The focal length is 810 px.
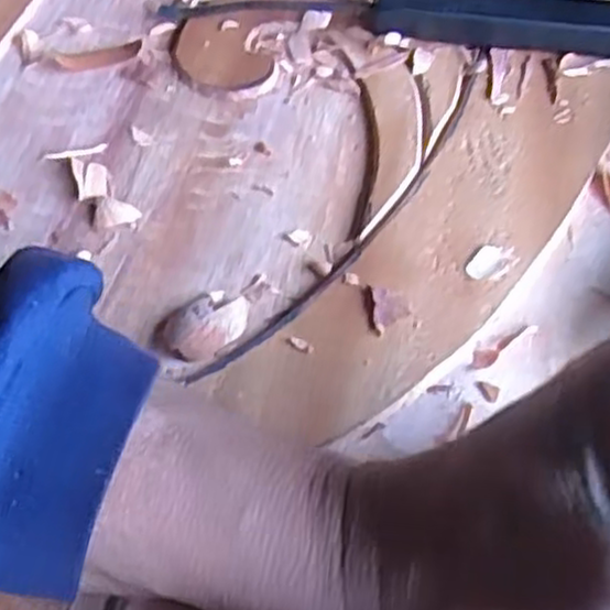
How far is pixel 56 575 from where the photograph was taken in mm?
207

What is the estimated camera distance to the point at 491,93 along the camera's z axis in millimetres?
327

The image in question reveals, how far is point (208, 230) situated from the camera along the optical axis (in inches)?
12.02

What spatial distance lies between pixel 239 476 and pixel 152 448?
0.022m

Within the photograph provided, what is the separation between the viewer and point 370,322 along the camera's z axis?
0.915 ft

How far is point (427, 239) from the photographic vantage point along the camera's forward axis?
11.60 inches

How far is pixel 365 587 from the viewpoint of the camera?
0.599 ft

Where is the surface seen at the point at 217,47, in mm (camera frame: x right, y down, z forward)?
(-38, -112, 348)

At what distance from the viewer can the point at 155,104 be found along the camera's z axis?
336 millimetres

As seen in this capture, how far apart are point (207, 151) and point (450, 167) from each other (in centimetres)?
9.7

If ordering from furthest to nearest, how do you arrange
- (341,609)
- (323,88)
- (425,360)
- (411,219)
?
1. (323,88)
2. (411,219)
3. (425,360)
4. (341,609)

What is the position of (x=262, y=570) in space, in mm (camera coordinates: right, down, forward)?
(-9, 60, 189)

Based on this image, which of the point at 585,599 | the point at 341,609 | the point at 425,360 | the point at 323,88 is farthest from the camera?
the point at 323,88

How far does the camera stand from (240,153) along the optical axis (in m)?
0.322

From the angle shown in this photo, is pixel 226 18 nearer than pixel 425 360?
No

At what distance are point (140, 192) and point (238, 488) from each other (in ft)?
0.506

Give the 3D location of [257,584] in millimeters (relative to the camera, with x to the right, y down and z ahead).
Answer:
(-11, 63, 189)

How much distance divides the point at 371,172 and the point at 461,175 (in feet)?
0.114

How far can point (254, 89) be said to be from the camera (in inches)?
13.11

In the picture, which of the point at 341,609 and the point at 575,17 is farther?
the point at 575,17

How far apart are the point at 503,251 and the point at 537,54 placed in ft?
0.330

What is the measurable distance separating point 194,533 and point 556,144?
0.691ft

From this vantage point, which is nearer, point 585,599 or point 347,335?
point 585,599
